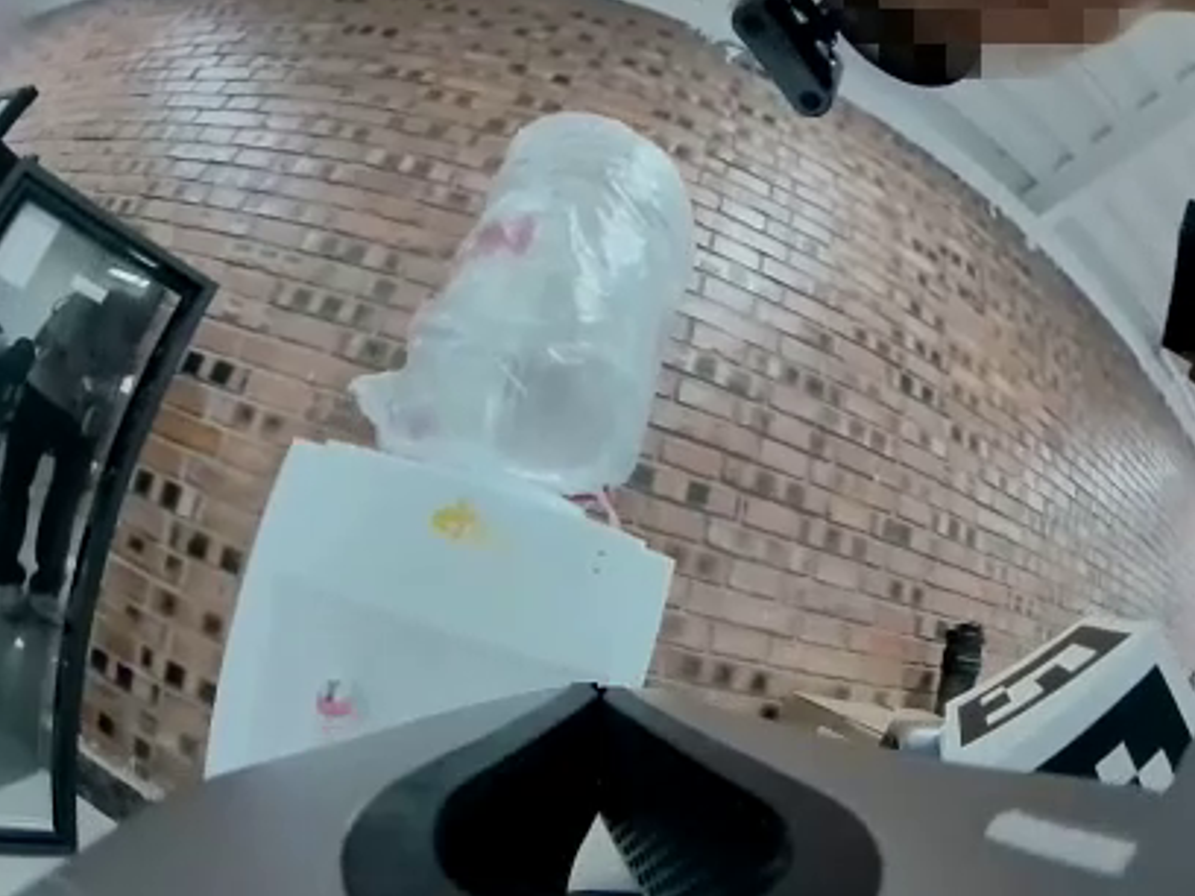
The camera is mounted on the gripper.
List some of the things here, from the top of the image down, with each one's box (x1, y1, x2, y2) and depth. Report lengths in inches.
- clear plastic wrapped roll: [351, 114, 694, 495]; 14.5 in
- white box: [205, 442, 674, 776]; 10.7 in

